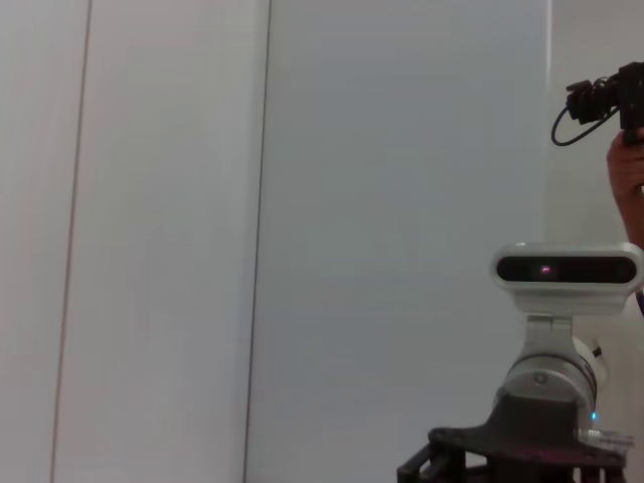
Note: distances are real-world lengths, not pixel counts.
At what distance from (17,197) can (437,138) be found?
48.3cm

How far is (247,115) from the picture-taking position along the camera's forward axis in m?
0.782

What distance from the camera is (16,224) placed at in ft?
1.473

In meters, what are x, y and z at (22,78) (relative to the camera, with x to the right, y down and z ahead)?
(-0.211, -0.119, 0.446)

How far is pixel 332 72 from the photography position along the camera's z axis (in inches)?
30.21

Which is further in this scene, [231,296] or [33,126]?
[231,296]

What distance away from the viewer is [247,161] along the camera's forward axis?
791 millimetres

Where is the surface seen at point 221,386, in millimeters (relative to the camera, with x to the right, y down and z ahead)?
(-115, 177, 759)

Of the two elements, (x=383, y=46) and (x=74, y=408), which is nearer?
(x=74, y=408)

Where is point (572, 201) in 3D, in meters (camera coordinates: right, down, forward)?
(0.622, -0.103, 1.498)

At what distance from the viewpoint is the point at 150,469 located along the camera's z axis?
2.046ft

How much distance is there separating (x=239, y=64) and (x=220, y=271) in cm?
25.2

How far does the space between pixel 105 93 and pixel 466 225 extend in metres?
0.436

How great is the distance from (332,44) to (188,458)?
51.7 cm

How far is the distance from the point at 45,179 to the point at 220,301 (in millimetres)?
312

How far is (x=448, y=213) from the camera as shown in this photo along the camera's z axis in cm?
75.2

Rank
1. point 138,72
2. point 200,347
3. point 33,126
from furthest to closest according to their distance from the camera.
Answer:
point 200,347 > point 138,72 > point 33,126

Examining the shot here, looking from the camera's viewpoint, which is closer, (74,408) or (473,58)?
(74,408)

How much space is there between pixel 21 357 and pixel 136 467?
0.200 m

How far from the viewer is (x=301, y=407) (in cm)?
79.9

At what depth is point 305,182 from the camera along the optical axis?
0.788m

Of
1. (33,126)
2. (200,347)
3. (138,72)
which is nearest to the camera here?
(33,126)

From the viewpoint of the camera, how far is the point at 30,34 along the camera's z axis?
45.0cm
